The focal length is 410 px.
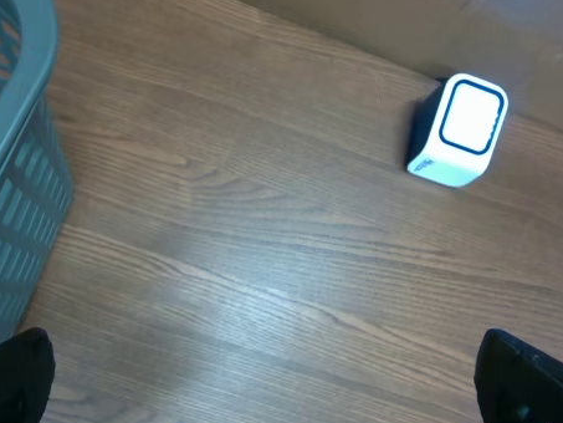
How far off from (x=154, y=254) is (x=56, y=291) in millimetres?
111

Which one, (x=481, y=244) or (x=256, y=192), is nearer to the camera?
(x=256, y=192)

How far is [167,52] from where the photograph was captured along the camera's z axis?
522 millimetres

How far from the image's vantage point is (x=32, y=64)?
0.207m

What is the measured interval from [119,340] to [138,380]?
4.7 cm

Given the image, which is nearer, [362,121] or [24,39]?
[24,39]

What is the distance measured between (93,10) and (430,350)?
2.017 ft

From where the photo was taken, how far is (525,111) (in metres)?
0.636

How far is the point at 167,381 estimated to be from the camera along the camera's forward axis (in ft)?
1.421

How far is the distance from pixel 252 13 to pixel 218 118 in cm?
17.4

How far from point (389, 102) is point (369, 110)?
35 mm

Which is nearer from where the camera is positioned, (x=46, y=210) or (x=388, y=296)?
(x=46, y=210)

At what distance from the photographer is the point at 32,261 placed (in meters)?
0.357

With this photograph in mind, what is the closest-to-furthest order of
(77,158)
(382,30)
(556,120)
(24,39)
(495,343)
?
(495,343) → (24,39) → (77,158) → (382,30) → (556,120)

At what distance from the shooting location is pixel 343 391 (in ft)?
1.567

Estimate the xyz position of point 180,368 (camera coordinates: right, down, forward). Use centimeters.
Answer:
(-11.2, 17.3, 43.9)

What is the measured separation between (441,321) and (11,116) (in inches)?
20.17

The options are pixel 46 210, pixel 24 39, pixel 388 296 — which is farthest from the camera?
pixel 388 296

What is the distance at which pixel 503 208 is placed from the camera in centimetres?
59.2

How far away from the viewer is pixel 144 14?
0.528m

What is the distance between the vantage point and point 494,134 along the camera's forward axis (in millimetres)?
525

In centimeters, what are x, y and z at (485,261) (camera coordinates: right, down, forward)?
(27.7, 6.8, 56.4)

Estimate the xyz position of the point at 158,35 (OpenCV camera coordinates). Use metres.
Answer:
(-0.164, -0.234, 0.525)
